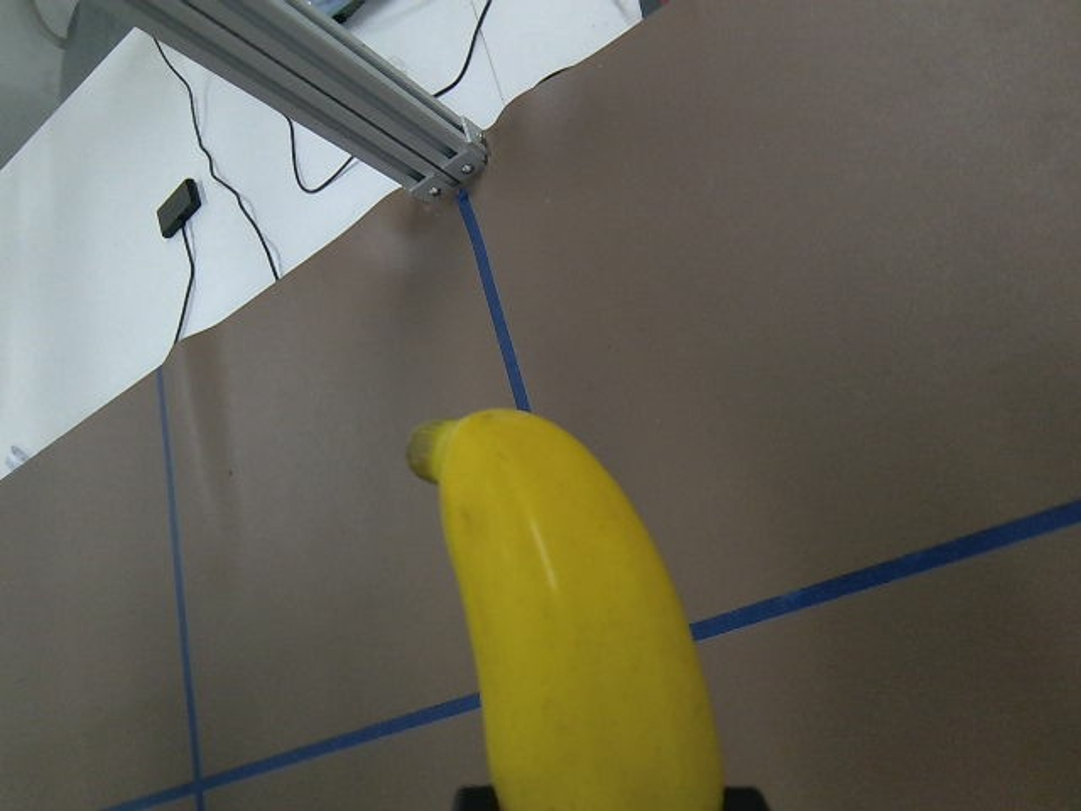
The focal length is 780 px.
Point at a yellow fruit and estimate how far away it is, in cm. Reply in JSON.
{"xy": [598, 717], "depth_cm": 13.0}
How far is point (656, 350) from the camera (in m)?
0.493
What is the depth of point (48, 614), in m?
0.826
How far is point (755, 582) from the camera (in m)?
0.434
